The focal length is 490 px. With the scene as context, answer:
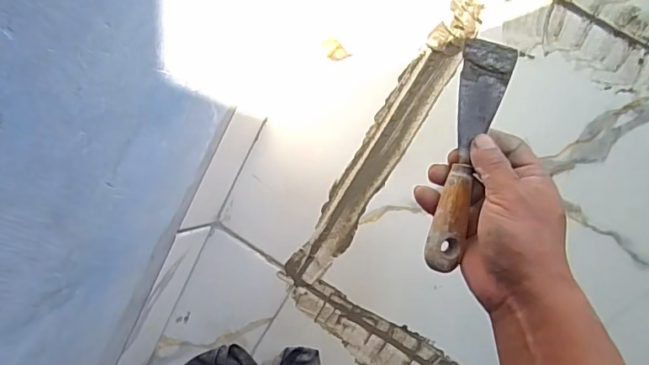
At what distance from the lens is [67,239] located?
0.305m

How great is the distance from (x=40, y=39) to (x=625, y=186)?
0.526m

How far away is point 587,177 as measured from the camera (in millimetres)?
510

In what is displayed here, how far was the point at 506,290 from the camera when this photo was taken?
0.332m

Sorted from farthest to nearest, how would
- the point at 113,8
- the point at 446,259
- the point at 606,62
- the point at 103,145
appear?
the point at 606,62
the point at 446,259
the point at 103,145
the point at 113,8

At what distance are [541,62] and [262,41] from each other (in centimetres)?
29.6

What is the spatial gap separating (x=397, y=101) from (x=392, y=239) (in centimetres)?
15.1

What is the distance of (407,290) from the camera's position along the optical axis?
21.15 inches

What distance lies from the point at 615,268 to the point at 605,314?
0.050 meters

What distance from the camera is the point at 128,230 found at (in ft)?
1.235

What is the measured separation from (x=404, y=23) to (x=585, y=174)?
247 mm

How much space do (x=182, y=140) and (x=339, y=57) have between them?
0.731 ft

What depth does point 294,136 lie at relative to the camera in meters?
0.550

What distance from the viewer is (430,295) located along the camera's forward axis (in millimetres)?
533

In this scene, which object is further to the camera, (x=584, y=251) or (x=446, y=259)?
(x=584, y=251)

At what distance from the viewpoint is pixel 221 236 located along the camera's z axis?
56.5 centimetres

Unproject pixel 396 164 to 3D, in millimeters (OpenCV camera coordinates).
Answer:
(78, -20, 535)

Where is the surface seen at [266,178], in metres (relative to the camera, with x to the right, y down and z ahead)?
(-0.065, -0.004, 0.558)

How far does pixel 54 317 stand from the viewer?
336 mm

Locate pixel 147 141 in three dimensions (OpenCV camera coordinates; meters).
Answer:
(-0.122, -0.028, 0.338)

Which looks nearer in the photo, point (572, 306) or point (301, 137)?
point (572, 306)

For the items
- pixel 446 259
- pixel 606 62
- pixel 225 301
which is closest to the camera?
pixel 446 259

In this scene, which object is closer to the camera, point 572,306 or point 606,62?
point 572,306
